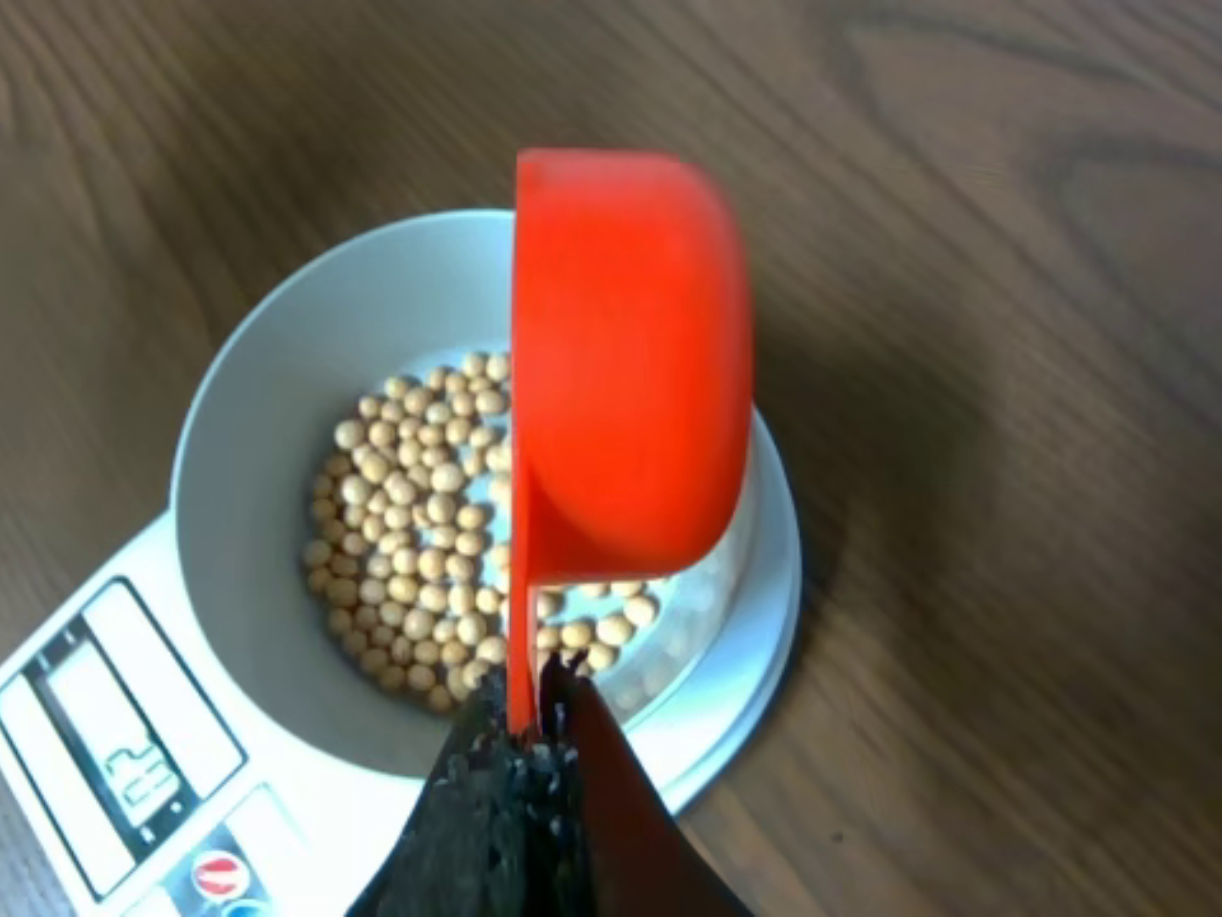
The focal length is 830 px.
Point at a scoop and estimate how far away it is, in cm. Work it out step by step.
Location: (632, 334)
Endpoints: (513, 441), (747, 444)
Size in the image = √((747 − 513)² + (444 − 441)²) = 234 px
Physical size ≈ 2.8 cm
Distance from the camera = focal length × physical size / size in the image = 830 × 2.8 / 234 = 9.9 cm
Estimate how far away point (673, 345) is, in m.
0.094
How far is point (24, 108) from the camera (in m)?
0.338
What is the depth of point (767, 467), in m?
0.205
